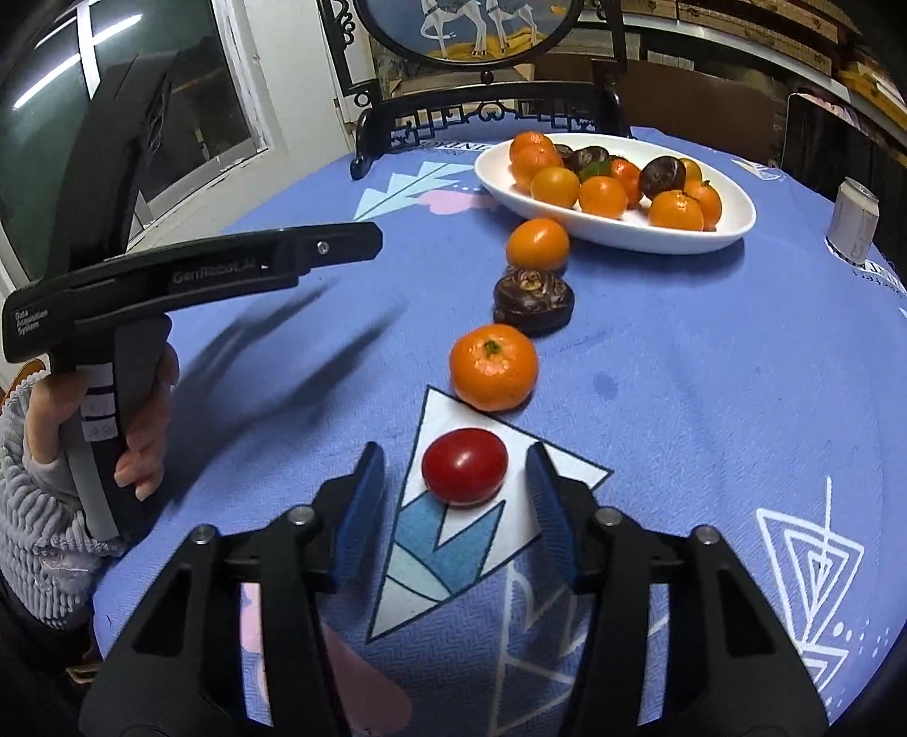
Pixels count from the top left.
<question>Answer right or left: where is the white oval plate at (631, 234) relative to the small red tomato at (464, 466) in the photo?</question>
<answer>right</answer>
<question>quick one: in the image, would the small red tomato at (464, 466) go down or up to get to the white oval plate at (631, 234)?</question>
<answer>up</answer>
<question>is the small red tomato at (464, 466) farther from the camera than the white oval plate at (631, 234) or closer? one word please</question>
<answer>closer</answer>
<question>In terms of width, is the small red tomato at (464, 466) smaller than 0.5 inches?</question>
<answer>no</answer>
